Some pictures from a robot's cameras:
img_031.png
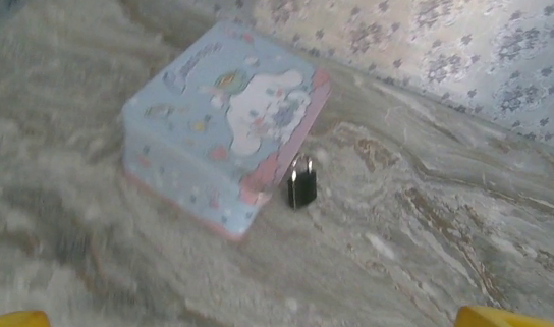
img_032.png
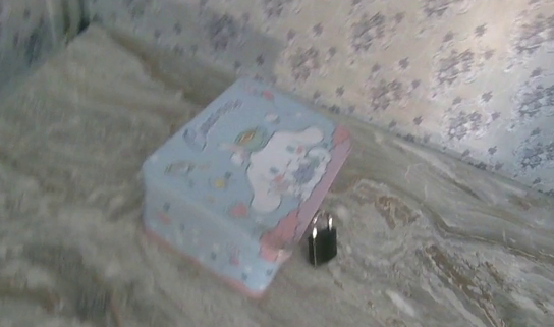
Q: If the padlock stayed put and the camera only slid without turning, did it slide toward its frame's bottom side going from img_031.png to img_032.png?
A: no
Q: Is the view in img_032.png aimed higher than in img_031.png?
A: yes
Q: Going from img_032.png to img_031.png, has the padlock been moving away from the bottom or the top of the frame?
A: the bottom
